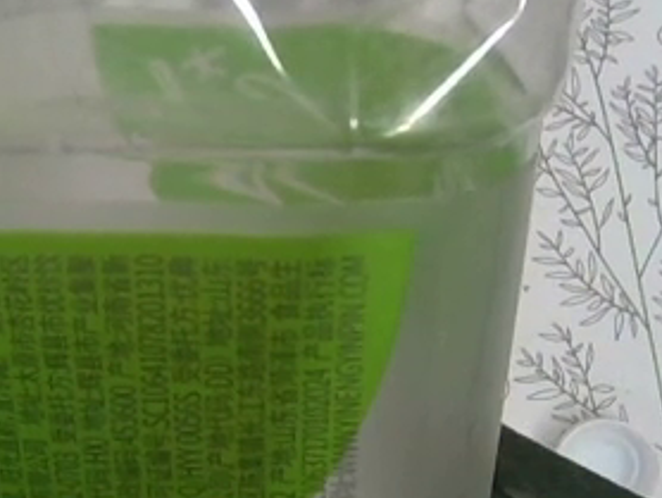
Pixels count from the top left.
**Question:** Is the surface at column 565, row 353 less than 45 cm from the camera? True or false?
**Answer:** True.

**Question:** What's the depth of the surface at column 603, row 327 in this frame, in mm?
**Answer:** 318 mm.

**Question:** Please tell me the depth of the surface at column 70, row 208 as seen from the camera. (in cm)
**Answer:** 5.9 cm.

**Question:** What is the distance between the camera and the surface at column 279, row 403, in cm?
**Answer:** 6.4 cm.

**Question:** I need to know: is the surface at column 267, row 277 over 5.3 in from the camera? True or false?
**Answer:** False.

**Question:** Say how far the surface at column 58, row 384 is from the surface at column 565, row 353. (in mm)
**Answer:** 274 mm.

